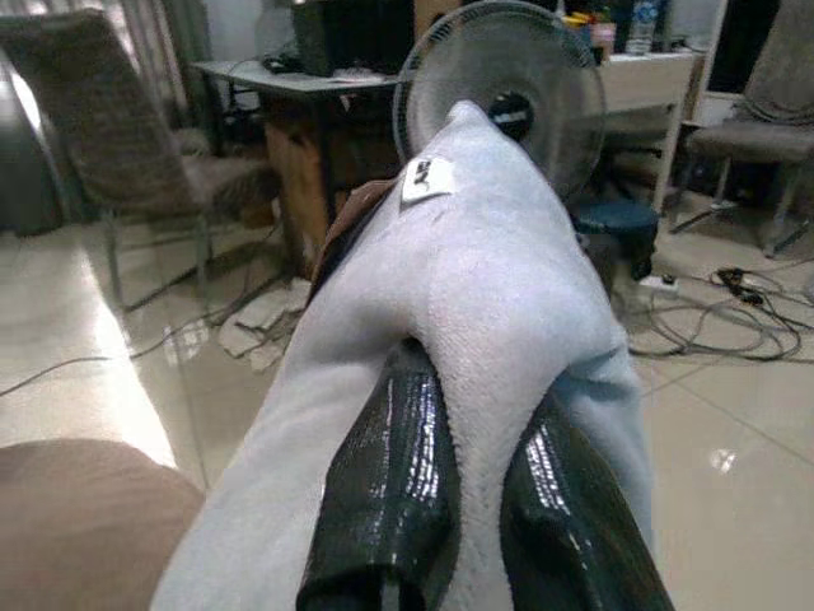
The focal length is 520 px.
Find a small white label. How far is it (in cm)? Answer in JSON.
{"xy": [427, 178], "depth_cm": 15.2}
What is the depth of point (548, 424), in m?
0.065
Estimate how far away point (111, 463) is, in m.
0.589
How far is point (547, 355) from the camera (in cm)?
6.9
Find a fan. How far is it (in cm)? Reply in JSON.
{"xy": [504, 56], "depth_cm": 96.7}
